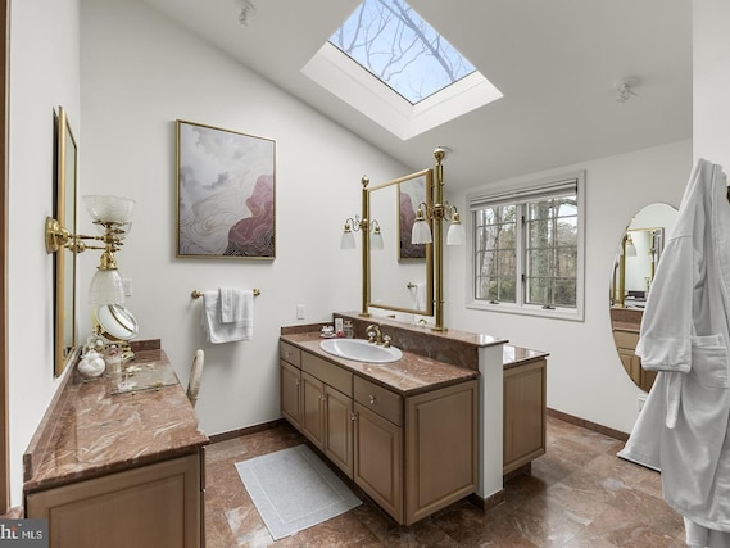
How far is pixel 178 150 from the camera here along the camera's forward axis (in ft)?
8.44

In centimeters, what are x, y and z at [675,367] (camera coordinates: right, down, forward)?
(100, 30, 112)

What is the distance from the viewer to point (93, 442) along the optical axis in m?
1.20

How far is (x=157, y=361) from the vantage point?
227cm

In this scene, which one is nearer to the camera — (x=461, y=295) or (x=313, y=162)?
(x=313, y=162)

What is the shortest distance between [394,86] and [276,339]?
243cm

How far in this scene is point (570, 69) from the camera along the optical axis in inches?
82.3

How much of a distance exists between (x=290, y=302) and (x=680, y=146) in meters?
3.11

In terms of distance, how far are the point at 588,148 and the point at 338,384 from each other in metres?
2.61

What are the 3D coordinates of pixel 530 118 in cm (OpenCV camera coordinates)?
(121, -113, 257)

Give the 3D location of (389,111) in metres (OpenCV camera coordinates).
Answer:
(0.22, -1.47, 3.19)

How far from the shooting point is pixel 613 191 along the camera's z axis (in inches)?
109

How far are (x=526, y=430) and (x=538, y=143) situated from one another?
7.12 feet

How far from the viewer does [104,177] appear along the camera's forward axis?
236 centimetres

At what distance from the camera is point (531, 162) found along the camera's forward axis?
311 cm

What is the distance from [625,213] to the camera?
270cm

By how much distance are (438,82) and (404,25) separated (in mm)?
495

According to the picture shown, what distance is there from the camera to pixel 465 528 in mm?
1857

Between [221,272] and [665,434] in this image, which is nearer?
[665,434]

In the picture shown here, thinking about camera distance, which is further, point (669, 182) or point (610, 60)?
point (669, 182)

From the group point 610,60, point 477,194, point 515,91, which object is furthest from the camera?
point 477,194

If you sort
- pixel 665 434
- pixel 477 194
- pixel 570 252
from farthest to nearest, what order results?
pixel 477 194 > pixel 570 252 > pixel 665 434

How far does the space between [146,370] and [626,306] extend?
3.31m
